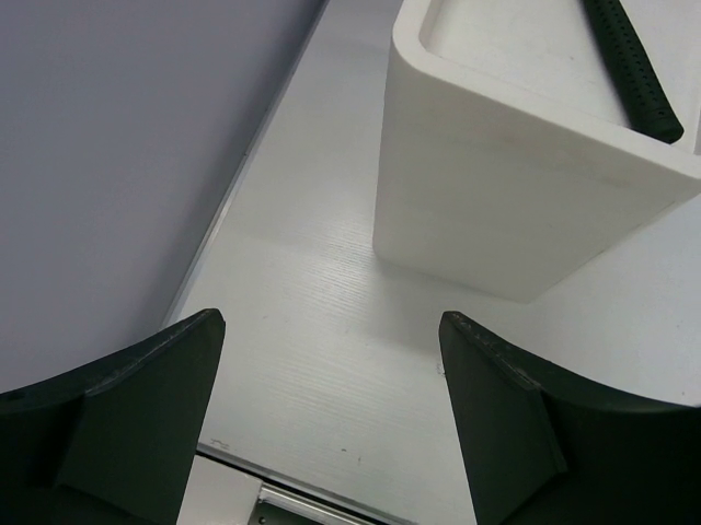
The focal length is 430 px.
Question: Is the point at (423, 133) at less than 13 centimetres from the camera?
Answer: no

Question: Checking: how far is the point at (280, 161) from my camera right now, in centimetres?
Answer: about 51.4 centimetres

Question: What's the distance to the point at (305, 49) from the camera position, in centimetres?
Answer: about 57.0 centimetres

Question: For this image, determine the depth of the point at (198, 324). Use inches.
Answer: about 5.0 inches

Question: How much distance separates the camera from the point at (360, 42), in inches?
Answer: about 22.4 inches

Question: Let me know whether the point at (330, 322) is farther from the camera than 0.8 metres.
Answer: no

